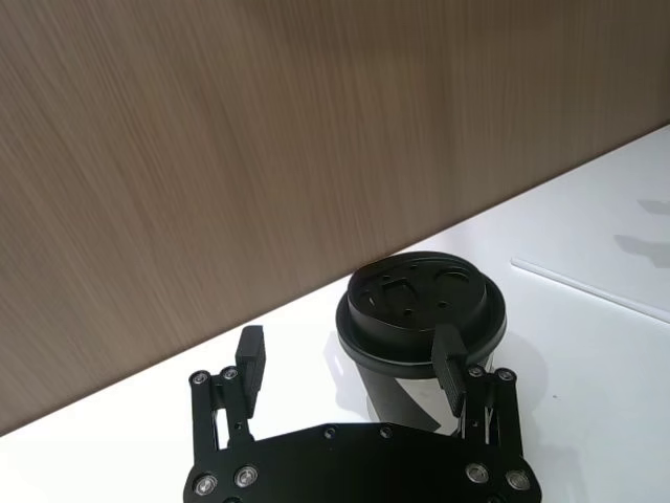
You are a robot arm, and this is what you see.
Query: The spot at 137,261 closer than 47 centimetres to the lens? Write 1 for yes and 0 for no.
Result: 1
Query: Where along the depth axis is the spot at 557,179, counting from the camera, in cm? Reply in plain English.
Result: Around 52.1 centimetres.
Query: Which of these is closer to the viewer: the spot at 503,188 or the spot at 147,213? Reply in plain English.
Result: I'd say the spot at 147,213.
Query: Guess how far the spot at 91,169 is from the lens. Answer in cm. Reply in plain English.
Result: 27.8 centimetres from the camera.
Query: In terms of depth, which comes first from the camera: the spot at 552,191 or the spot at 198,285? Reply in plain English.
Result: The spot at 198,285, I think.
